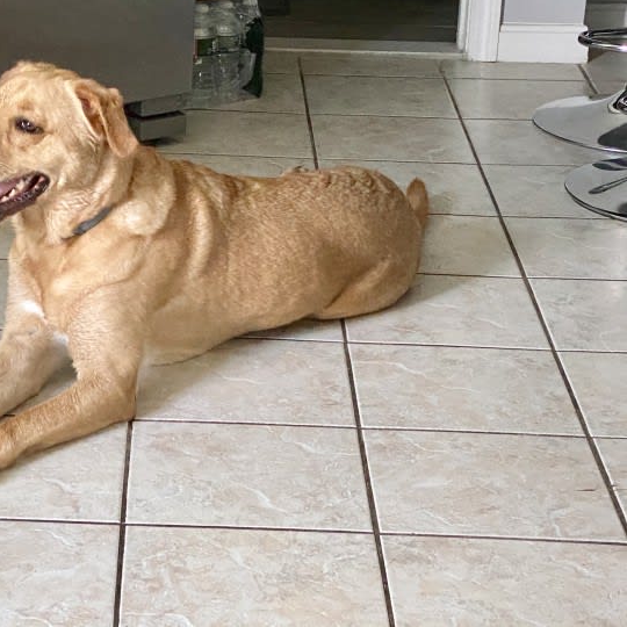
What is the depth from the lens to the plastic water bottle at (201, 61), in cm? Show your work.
Opposite edges: (207, 3), (203, 107)
True size parallel to the image plane ≈ 33.2 cm
Apparent size = √((207 − 203)² + (107 − 3)²) = 104 px
Focal length ≈ 1340 px
Depth = focal length × true size ÷ apparent size = 1340 × 33.2 ÷ 104 = 427.8 cm
